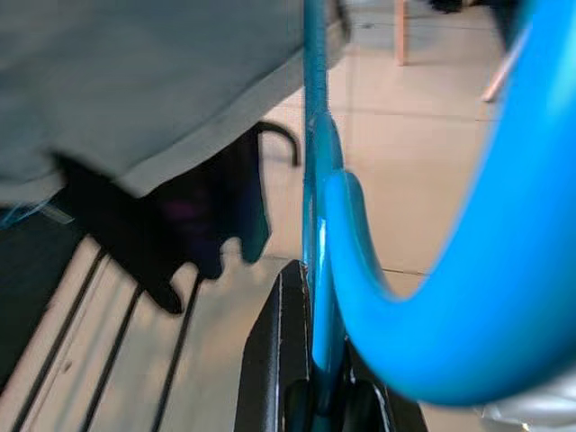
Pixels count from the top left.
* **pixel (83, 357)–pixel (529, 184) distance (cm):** 90
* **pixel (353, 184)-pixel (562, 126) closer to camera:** pixel (562, 126)
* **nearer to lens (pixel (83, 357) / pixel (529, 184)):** pixel (529, 184)
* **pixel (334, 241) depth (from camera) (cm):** 6
